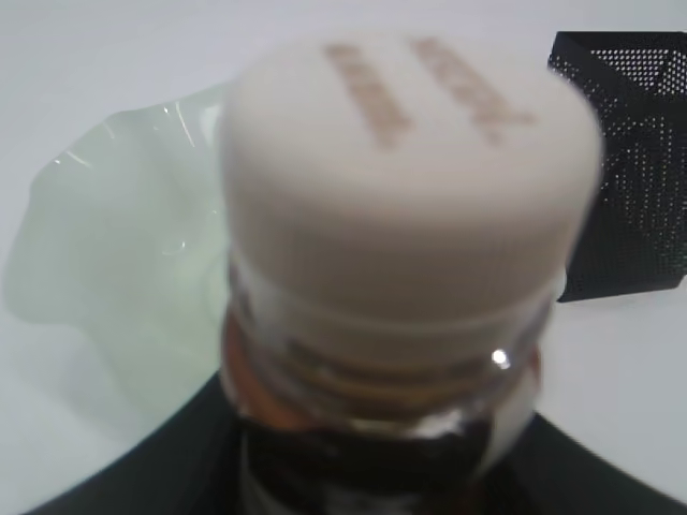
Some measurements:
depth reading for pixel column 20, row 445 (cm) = 19.0
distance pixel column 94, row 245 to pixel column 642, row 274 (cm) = 25.4
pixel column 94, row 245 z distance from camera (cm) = 21.9
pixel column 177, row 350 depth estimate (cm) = 21.6
